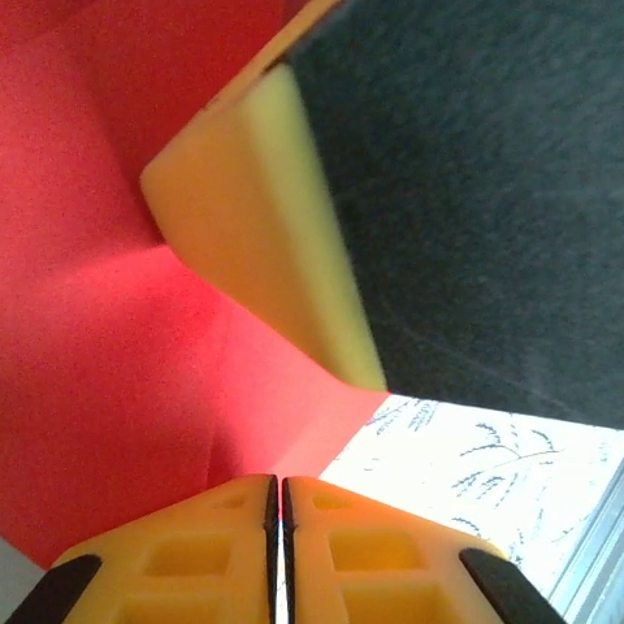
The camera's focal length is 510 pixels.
What vertical jog, in the gripper's own frame, puts the fingertips in line with the sheet at (18, 325)?
[A] down: 4.0 cm
[B] up: 4.0 cm
Answer: [B] up: 4.0 cm
How far apart sideways are the gripper tips and the sheet at (18, 325), and in what direction?
[A] right: 3.6 cm
[B] left: 3.6 cm
Answer: [B] left: 3.6 cm
Need depth of the sheet at (18, 325) from the camera.
[A] 16.8 cm
[B] 4.4 cm
[C] 10.7 cm
[D] 6.8 cm
Answer: [D] 6.8 cm
